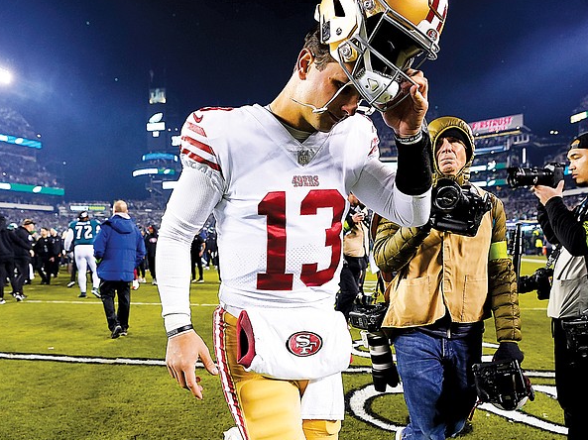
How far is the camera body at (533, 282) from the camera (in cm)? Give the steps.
Edges: (517, 283), (551, 283)
Actual span ≈ 25.9 cm
Span in pixels = 551 - 517 = 34 px
Focal length ≈ 500 px
Depth = focal length * actual span / span in pixels = 500 * 25.9 / 34 = 380.9 cm
